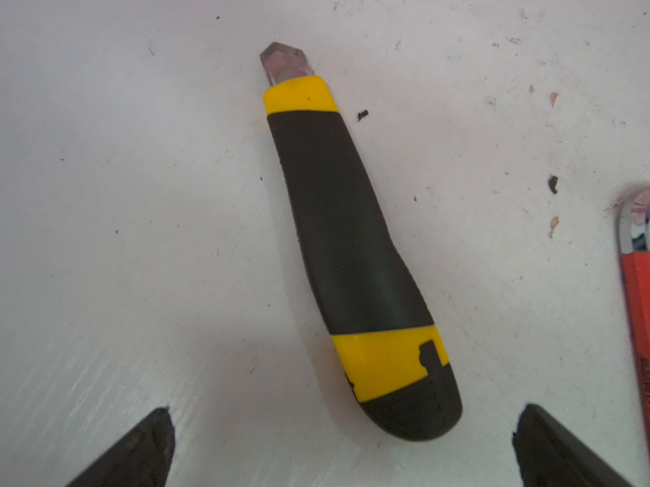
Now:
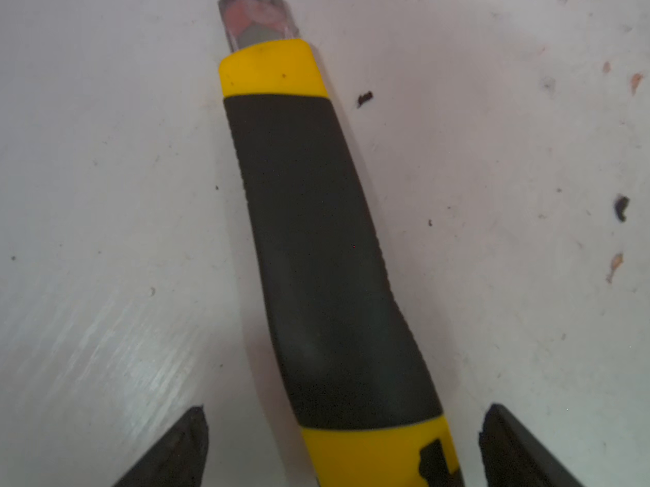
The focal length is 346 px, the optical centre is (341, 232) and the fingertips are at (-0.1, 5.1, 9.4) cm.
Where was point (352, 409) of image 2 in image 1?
[368, 318]
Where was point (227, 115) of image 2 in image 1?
[269, 126]
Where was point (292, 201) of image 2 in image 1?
[319, 179]
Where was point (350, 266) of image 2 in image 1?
[361, 220]
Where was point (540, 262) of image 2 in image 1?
[498, 224]
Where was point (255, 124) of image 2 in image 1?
[290, 131]
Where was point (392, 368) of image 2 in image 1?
[395, 289]
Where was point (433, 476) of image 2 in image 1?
[430, 365]
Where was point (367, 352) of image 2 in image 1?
[377, 278]
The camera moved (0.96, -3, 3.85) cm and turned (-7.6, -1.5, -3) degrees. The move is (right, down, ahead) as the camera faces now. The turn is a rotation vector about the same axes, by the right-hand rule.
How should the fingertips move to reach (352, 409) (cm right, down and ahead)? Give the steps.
Same point in image 1: (368, 318)
Lens distortion: small
With the camera's turn undone = (368, 318) rotated by (7.6, 1.5, 3) degrees = (373, 272)
Shift in y = 272 - 409 = -137 px
Pixels from centre = 272 - 232 = 40 px
Depth = (focal length * move down - pixels from centre * move ahead) / shift = (346 * (-3) - 40 * 3.85) / (-137) = (-1038 - 154) / (-137) = -1192 / (-137) = 8.7 cm
Right of the camera ≈ 0.3 cm
Down from the camera ≈ 4.2 cm
From the fingertips = (right, down, depth) - fingertips = (0.3, 4.2, 8.7) - (-0.1, 5.1, 9.4) = (0.4, -0.9, -0.7) cm
Between the fingers? maybe
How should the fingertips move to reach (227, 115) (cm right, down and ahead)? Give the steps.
Same point in image 1: (269, 126)
Lens distortion: small
With the camera's turn undone = (269, 126) rotated by (7.6, 1.5, 3) degrees = (282, 70)
Shift in x = 282 - 227 = 55 px
Pixels from centre = 282 - 341 = -59 px
Depth = (focal length * move right - pixels from centre * move ahead) / shift = (346 * 0.96 - (-59) * 3.85) / 55 = (332.16 - (-227.15)) / 55 = 559.31 / 55 = 10.2 cm
Right of the camera ≈ -3.4 cm
Down from the camera ≈ -3.2 cm
From the fingertips = (right, down, depth) - fingertips = (-3.4, -3.2, 10.2) - (-0.1, 5.1, 9.4) = (-3.3, -8.3, 0.8) cm
Between the fingers? no
